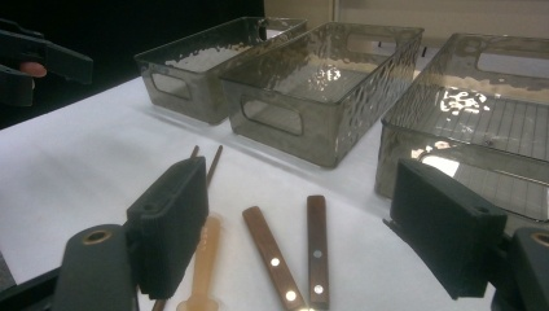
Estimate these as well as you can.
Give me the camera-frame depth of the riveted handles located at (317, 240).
~8.5 inches
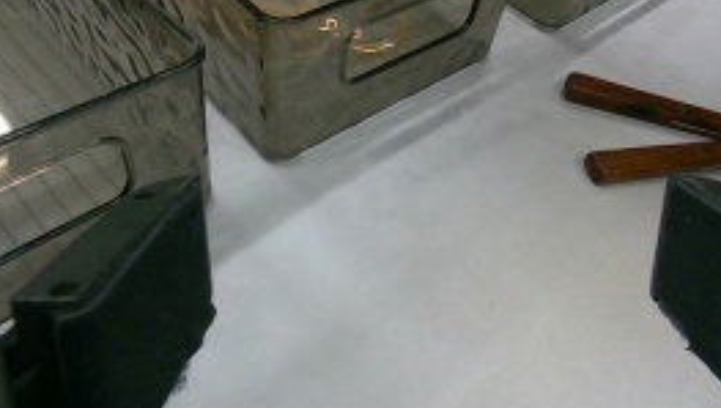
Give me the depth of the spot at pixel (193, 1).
~9.6 inches
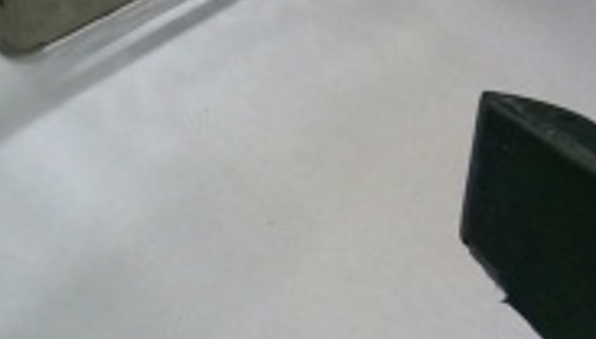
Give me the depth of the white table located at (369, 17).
~12.4 inches
